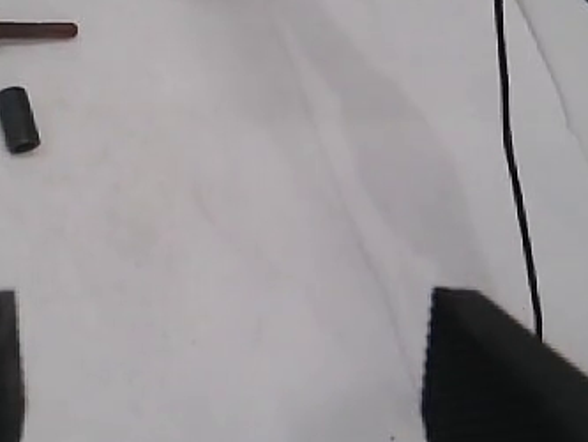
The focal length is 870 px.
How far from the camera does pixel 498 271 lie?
746 millimetres

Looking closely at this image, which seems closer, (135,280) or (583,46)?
(135,280)

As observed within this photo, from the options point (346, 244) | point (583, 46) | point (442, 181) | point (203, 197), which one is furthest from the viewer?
point (583, 46)

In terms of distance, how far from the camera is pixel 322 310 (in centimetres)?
59.3

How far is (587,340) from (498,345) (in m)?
0.726

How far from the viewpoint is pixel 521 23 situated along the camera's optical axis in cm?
94.3

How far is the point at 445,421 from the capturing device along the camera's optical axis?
0.381ft

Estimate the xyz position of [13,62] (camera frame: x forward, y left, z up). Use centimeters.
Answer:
(49.4, 16.4, 9.2)

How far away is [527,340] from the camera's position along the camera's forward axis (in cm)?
10.5

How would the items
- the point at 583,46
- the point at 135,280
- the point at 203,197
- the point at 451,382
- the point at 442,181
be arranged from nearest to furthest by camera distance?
the point at 451,382, the point at 135,280, the point at 203,197, the point at 442,181, the point at 583,46

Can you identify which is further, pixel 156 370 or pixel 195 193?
pixel 195 193

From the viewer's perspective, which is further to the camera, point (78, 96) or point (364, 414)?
point (364, 414)

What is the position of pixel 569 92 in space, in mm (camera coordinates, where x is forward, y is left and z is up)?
(923, -282, 133)

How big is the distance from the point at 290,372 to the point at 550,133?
18.06 inches

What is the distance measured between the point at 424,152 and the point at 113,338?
358 millimetres

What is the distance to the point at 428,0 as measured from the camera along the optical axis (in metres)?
0.848

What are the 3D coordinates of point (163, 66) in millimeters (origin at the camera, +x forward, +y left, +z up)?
(574, 87, 103)

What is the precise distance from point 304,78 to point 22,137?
0.268 meters

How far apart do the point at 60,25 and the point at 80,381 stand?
212 millimetres

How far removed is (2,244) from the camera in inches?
17.72

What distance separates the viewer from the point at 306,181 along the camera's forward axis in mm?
630

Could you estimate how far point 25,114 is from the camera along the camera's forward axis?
1.540 feet

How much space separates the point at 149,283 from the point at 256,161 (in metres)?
0.137
